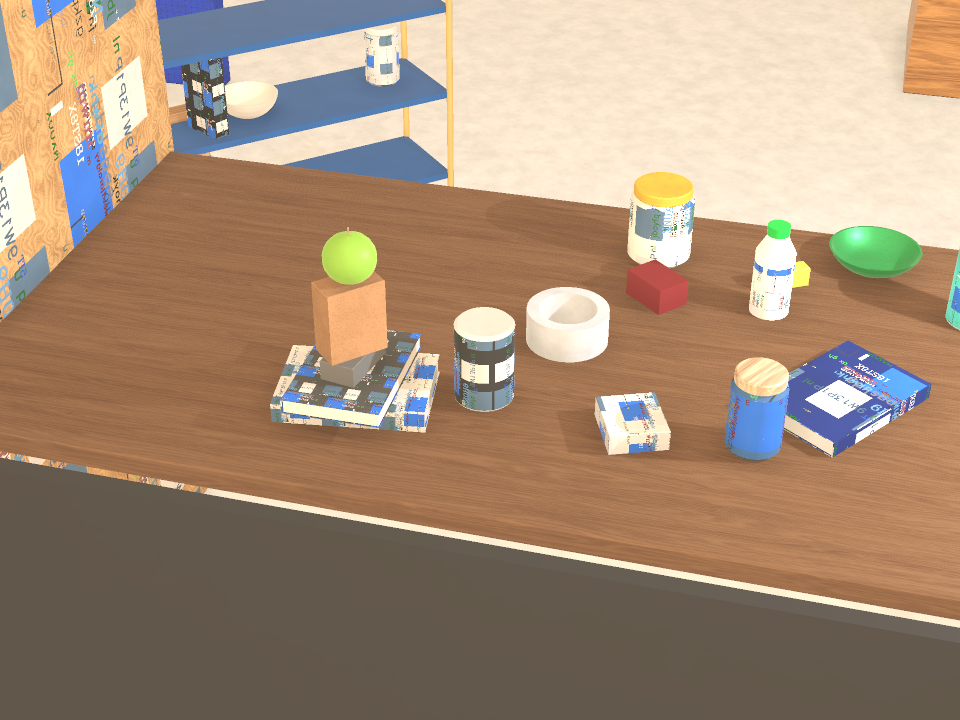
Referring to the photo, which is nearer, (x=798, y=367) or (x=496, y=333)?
(x=496, y=333)

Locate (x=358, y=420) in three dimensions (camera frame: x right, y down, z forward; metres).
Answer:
(-0.143, 0.071, 1.743)

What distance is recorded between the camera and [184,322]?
1.98 meters

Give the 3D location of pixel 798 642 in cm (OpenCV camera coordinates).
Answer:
(29.4, 26.1, 137.2)

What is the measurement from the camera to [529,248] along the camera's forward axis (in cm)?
214.8

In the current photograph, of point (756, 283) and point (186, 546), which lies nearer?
point (186, 546)

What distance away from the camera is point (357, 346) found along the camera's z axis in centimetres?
176.8

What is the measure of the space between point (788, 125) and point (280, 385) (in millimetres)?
2619

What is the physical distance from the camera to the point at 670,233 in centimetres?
206.2

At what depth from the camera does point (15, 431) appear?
70.04 inches

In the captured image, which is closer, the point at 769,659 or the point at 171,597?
the point at 769,659

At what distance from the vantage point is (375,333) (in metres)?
1.77

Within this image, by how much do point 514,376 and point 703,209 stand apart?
1.97 meters

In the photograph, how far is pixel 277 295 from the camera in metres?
2.04

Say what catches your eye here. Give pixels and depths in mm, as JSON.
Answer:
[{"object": "box", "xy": [349, 318], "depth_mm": 1740}]

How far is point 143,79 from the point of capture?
2.28 metres

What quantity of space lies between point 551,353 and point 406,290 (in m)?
0.26

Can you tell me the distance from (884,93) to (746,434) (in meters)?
2.83
